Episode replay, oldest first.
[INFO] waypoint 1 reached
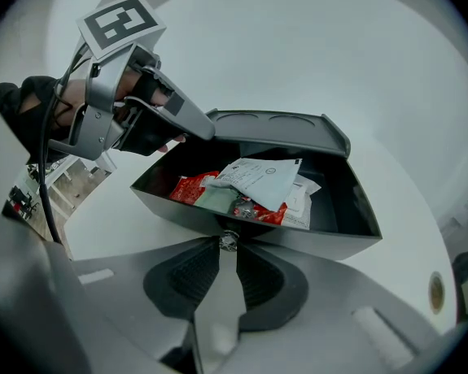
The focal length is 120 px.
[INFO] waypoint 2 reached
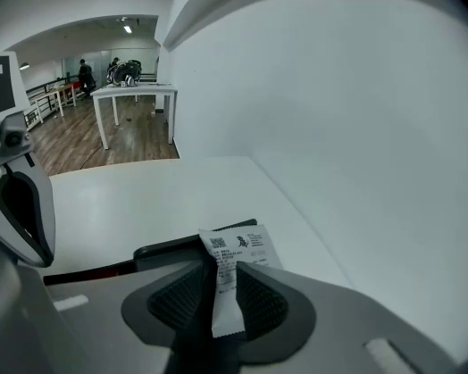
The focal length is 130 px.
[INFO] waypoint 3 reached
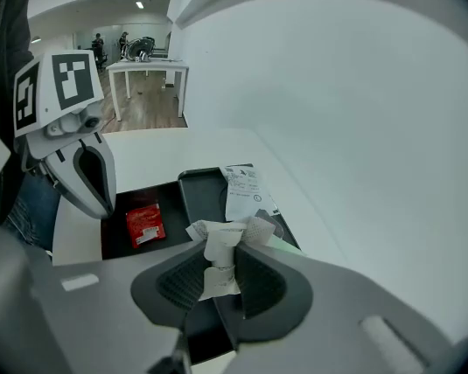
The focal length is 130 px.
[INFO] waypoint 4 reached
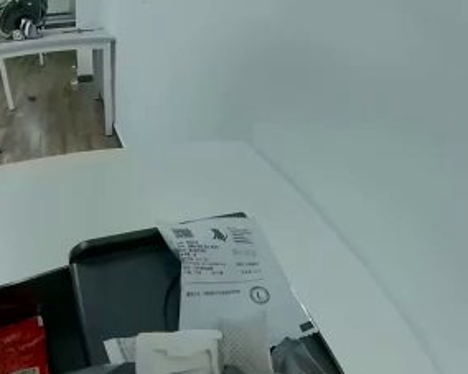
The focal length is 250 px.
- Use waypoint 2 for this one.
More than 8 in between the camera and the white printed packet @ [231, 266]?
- No
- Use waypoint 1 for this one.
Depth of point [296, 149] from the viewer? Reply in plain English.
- Estimated at 5.3 in.
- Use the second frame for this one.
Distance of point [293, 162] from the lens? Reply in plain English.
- I'd estimate 13.0 in.
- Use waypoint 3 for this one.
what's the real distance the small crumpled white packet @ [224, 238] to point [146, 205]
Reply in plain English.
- Straight line: 6.9 in.
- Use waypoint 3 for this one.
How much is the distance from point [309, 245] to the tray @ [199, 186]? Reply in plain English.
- The distance is about 11.0 in.
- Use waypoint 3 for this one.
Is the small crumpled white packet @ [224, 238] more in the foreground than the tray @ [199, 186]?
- Yes
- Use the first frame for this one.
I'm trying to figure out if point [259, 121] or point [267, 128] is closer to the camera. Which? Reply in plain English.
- Closer: point [267, 128]
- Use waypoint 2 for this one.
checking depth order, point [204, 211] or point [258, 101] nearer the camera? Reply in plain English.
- Point [204, 211] is nearer the lens.
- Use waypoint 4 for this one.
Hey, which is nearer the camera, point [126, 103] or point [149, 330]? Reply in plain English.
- Looks like point [149, 330].
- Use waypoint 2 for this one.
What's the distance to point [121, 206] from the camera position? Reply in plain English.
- Looks like 7.5 in.
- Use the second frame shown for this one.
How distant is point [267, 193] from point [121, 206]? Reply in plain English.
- Approximately 12.5 in.
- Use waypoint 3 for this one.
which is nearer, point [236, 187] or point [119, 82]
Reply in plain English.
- Point [236, 187], I think.
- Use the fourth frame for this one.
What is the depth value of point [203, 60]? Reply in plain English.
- Close to 24.9 in.
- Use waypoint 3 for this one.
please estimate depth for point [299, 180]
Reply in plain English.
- The camera is 15.1 in from point [299, 180].
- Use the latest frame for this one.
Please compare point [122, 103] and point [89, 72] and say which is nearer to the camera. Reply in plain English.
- That's point [122, 103].
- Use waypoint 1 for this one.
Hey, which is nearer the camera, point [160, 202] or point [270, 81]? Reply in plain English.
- Point [160, 202] is in front.
